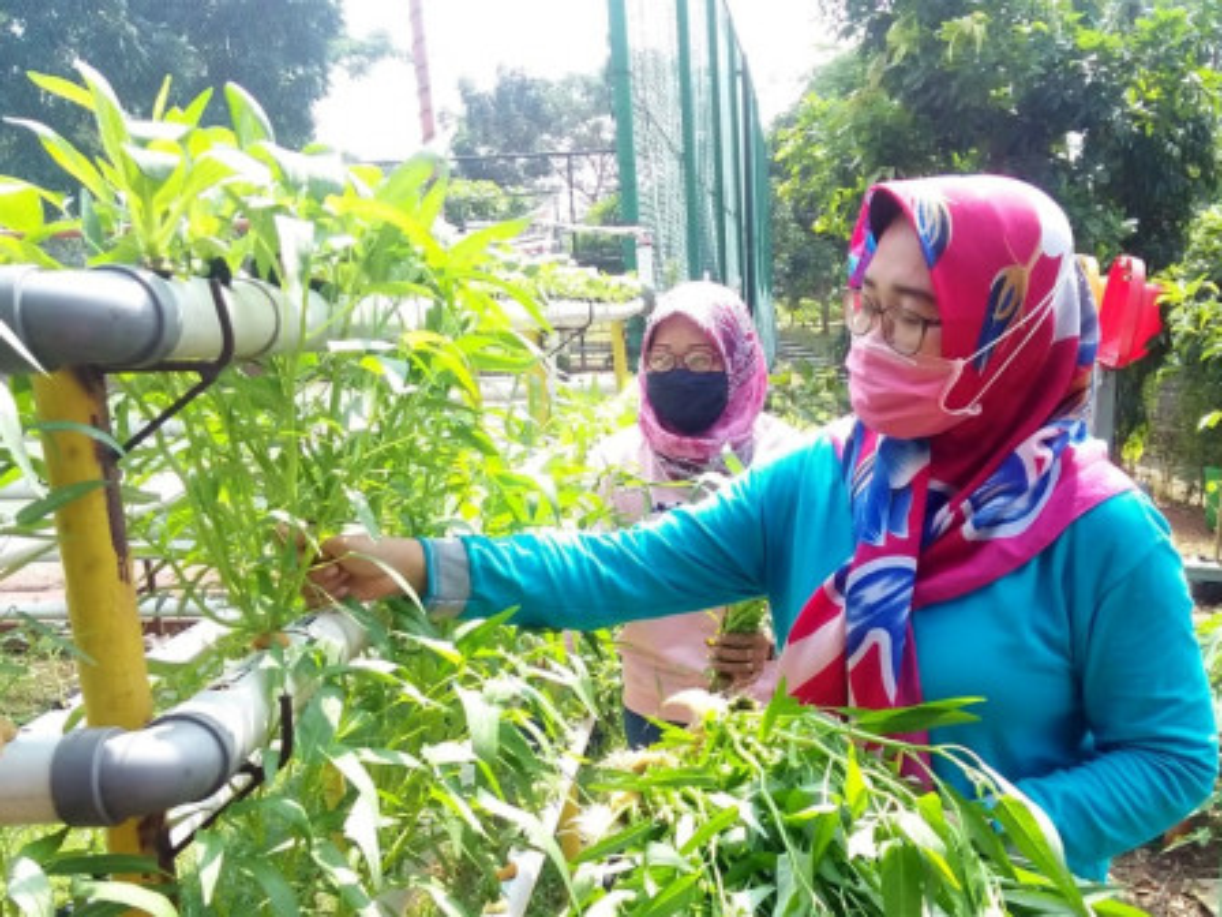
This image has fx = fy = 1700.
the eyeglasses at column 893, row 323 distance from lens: 66 in
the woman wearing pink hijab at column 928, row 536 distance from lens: 65 in
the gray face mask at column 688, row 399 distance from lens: 97 in
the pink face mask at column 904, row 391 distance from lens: 65 in
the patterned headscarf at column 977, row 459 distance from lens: 66 in
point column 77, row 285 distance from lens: 44 in
